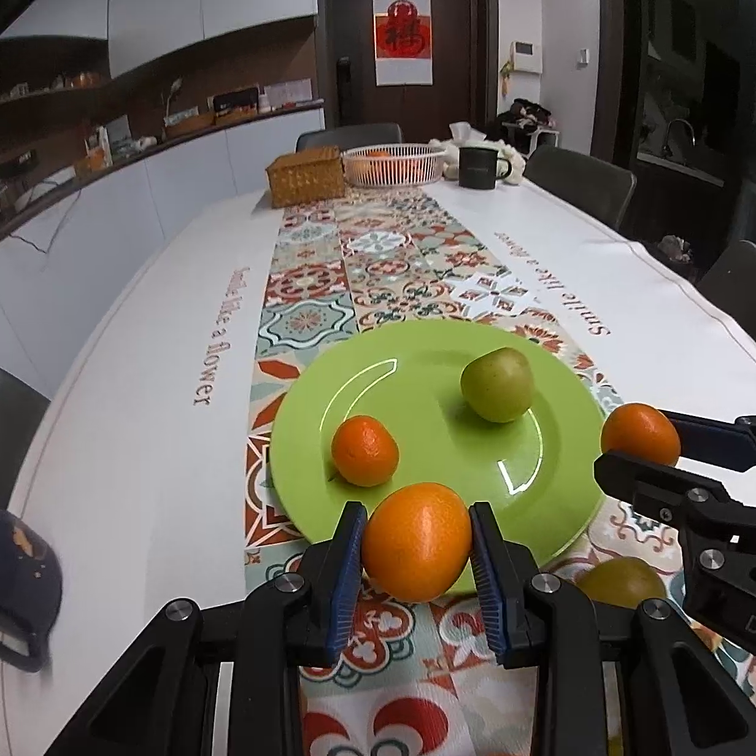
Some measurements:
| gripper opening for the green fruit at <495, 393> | 1.8 in |
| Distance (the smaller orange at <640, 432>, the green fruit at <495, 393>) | 4.4 in |
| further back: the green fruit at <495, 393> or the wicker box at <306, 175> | the wicker box |
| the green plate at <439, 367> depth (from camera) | 11.5 in |
